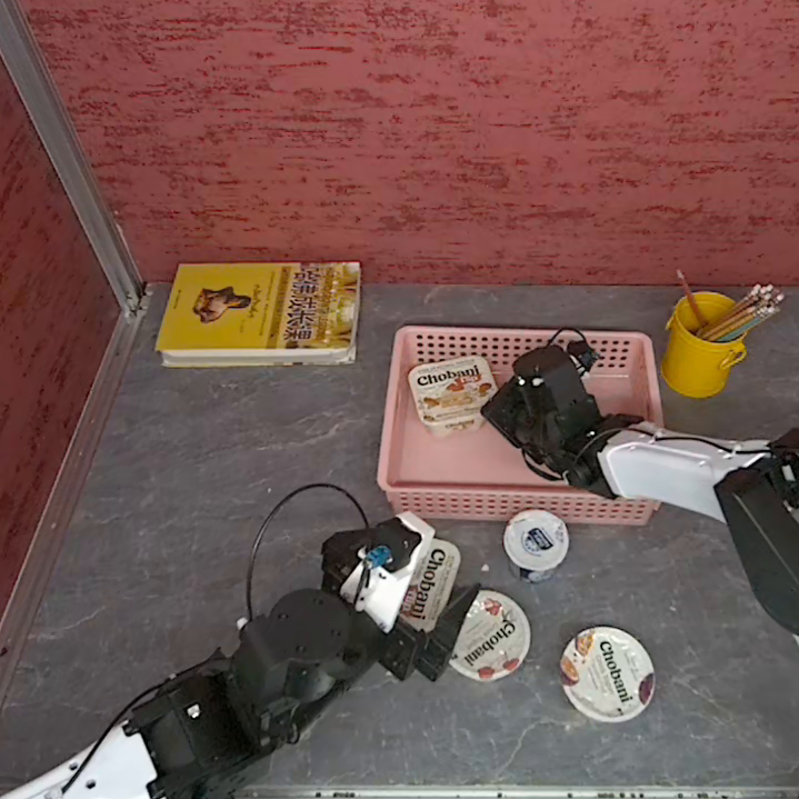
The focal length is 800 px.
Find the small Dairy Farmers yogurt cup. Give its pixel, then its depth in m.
(536, 540), 0.904 m
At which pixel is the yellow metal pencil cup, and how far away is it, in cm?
(697, 366), 106.1 cm
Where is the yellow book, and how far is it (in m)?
(212, 315), 1.150 m
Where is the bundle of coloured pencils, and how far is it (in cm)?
(759, 303), 99.2 cm
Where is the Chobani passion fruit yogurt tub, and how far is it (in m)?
(608, 672), 0.816 m
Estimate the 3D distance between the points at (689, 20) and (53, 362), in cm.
91.0
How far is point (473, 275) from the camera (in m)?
1.25
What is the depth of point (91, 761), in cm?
52.7
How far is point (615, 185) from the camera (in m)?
1.12
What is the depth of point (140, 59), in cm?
97.8
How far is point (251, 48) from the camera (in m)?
0.96
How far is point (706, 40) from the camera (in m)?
0.95
